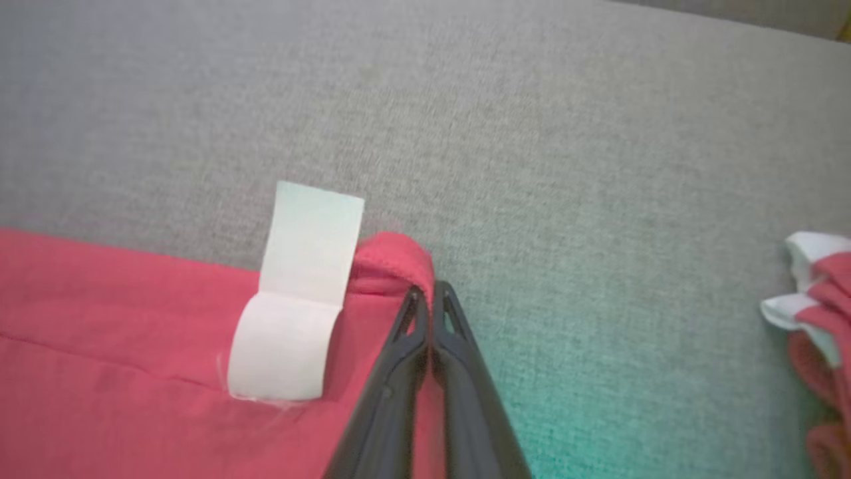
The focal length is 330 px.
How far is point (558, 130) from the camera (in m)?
0.130
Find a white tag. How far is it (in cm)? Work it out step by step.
Pixel: (300, 293)
Opposite edges: (269, 399), (320, 189)
Span in the image = √((320 - 269)² + (399 - 189)²) = 216 px
Actual span ≈ 6.3 cm
Distance from the camera = focal length × actual span / span in the image = 330 × 6.3 / 216 = 9.6 cm
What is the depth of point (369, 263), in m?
0.104
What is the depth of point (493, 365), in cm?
10.3
